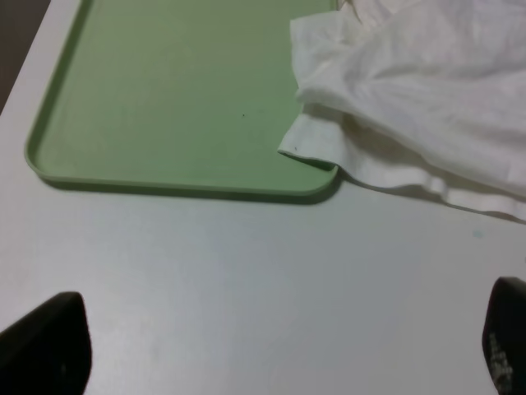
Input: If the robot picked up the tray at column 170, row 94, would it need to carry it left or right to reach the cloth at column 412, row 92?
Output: Right.
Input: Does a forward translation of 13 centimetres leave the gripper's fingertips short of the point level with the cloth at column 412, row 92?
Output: Yes.
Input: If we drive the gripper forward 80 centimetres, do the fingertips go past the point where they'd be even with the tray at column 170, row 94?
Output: Yes.
